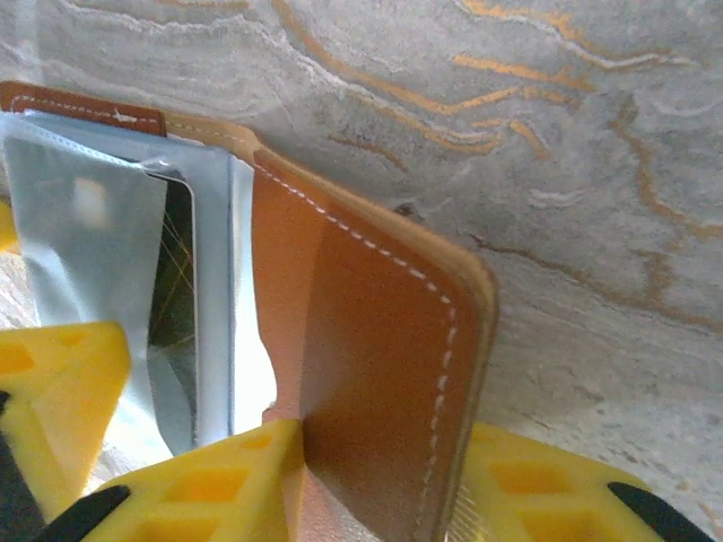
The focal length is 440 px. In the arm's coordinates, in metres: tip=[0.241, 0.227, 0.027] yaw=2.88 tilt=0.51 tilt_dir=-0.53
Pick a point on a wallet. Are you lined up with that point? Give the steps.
Wallet: at (377, 311)
Going straight down, the gripper lands at: (368, 438)
Gap right in the image ≈ 0.008 m
Gap up in the image ≈ 0.035 m
Image right, in the arm's axes = (cos(yaw), sin(yaw)) = (cos(2.88), sin(2.88)) = (-0.966, 0.259)
Image up, in the arm's axes = (-sin(yaw), cos(yaw)) = (-0.259, -0.966)
Move = gap right · image right + gap up · image up = 0.008 · (-0.966, 0.259) + 0.035 · (-0.259, -0.966) = (-0.017, -0.032) m
Target = tip + move = (0.241, 0.227) + (-0.017, -0.032) = (0.224, 0.195) m
Length of the move = √((-0.017)² + (-0.032)²) = 0.036 m
Lined up (within 0.02 m)? 0.036 ≥ 0.02, so no
